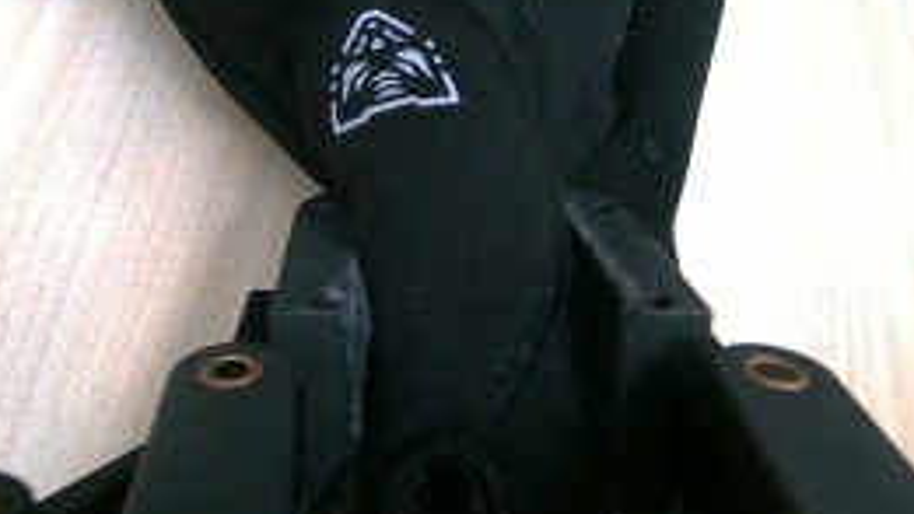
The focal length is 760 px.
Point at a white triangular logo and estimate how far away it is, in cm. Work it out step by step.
Pixel: (393, 75)
Opposite edges: (331, 79), (440, 51)
Size in the image = √((440 − 331)² + (79 − 51)²) = 113 px
True size ≈ 1.3 cm
Depth = focal length × true size ÷ size in the image = 760 × 1.3 ÷ 113 = 8.7 cm
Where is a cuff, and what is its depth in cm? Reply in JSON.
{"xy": [460, 239], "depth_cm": 8.4}
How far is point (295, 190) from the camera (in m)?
0.115
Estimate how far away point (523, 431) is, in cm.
7.9
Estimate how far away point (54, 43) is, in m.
0.121
